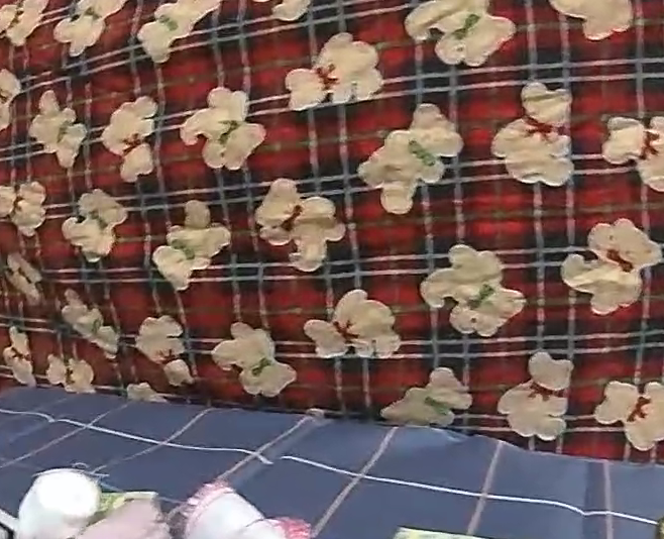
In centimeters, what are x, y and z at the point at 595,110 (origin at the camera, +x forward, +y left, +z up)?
(41.9, -19.2, 12.5)

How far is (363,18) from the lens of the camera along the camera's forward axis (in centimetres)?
45.8

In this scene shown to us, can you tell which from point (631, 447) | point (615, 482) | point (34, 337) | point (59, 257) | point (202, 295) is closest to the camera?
point (615, 482)

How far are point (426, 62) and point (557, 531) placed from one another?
0.339 m

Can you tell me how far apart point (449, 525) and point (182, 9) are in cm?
46.5

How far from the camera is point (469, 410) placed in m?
0.493

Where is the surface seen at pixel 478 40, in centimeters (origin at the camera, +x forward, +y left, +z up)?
(43.4, -10.9, 17.4)

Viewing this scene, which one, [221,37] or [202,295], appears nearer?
[221,37]

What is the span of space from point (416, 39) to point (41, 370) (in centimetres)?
54.1

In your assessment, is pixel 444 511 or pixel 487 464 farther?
pixel 487 464

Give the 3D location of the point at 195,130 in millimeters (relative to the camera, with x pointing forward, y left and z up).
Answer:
(512, 113, 121)

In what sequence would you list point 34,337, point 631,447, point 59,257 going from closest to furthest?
point 631,447, point 59,257, point 34,337

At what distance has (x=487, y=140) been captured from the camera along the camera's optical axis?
445mm

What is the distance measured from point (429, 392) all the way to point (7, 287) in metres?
0.492

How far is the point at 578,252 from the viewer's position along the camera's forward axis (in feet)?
1.448

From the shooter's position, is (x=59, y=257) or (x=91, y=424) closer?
(x=91, y=424)

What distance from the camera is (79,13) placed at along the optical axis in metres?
0.548

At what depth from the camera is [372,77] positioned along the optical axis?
18.16 inches

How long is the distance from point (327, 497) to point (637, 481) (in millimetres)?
233

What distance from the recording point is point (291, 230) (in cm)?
50.5

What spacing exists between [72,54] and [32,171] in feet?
0.420

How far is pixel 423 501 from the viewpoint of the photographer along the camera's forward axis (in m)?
0.384

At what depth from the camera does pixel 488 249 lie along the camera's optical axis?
46.1cm
